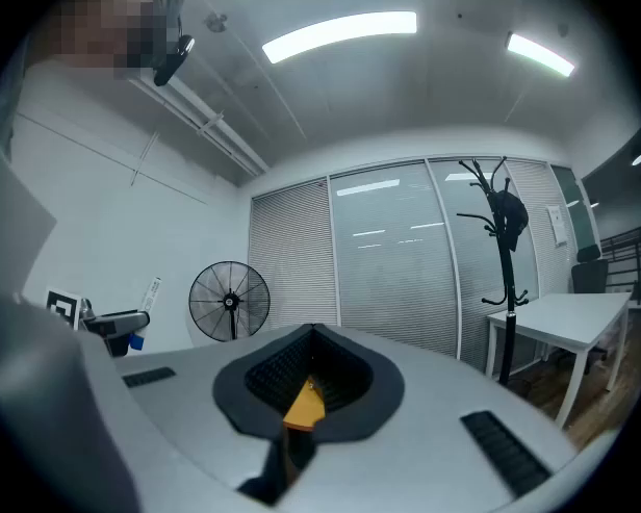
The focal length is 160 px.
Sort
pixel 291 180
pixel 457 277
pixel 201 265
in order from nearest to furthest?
pixel 457 277 < pixel 201 265 < pixel 291 180

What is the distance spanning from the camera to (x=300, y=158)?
1.792 meters

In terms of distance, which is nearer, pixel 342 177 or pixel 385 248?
pixel 385 248

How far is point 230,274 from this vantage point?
137.3 centimetres

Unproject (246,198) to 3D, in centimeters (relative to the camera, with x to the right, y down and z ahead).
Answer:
(-103.4, -80.8, 197.9)

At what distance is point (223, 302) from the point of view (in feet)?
4.238

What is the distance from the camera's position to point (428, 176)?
1.305m

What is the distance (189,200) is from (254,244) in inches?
35.60

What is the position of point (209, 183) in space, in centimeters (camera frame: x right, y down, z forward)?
(-138.2, -90.2, 159.9)

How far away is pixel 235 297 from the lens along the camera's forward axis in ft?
4.518

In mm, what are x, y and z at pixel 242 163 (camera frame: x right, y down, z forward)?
(-991, -1184, 1703)

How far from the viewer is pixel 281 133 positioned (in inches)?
76.11

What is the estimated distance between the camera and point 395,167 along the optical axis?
1.420m

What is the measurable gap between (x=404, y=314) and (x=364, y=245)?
0.713 metres

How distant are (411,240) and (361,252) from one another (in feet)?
1.528

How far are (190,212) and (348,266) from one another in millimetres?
1747

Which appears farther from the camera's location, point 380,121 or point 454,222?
point 380,121

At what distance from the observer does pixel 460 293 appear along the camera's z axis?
1.100 m

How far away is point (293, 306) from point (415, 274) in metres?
1.193

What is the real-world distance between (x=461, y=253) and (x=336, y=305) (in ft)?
4.055

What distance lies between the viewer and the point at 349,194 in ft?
5.049

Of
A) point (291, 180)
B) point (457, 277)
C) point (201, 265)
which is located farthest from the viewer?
point (291, 180)
